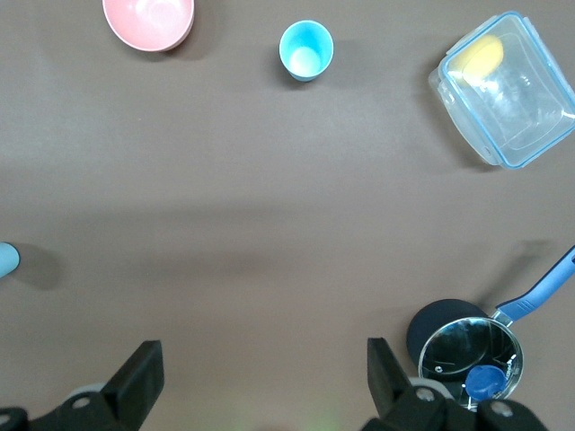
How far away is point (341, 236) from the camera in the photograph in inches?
24.36

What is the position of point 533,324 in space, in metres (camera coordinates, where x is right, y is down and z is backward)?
(0.450, 0.199, -0.637)

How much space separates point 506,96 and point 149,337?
0.741 metres

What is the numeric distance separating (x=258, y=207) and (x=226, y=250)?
0.098 meters

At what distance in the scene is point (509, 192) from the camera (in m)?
0.599

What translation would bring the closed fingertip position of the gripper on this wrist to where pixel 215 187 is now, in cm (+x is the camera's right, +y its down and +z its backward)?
(-12.0, -11.2, -44.5)

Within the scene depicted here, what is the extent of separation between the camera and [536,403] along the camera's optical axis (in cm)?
66.4

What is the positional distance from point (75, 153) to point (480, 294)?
769 millimetres

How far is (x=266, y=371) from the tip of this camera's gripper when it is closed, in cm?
55.7

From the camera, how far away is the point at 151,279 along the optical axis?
640 millimetres

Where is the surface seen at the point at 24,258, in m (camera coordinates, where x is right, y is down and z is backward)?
(-0.490, 0.076, -0.637)

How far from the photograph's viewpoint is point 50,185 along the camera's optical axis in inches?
24.16

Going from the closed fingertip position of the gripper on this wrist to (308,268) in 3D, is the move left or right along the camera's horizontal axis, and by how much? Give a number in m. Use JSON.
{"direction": "right", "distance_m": 0.045}

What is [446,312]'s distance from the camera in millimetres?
589

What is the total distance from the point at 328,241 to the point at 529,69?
40.9 cm

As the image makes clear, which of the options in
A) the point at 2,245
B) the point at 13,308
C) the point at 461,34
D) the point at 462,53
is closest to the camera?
the point at 462,53

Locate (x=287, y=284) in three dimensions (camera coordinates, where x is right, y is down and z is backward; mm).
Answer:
(-3, 123, -636)

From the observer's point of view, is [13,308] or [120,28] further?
[13,308]

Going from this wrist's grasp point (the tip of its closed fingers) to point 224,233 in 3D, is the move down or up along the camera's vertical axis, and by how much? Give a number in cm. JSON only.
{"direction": "up", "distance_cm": 3.1}

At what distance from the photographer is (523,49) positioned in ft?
1.686

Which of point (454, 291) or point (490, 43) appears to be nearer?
point (490, 43)

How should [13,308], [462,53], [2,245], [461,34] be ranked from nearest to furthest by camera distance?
[462,53] < [461,34] < [2,245] < [13,308]

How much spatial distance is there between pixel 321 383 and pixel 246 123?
506 millimetres

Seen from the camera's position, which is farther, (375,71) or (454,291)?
(454,291)

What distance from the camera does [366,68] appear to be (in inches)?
22.45

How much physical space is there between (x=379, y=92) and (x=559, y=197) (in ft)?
1.194

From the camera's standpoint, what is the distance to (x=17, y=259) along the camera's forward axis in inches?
24.65
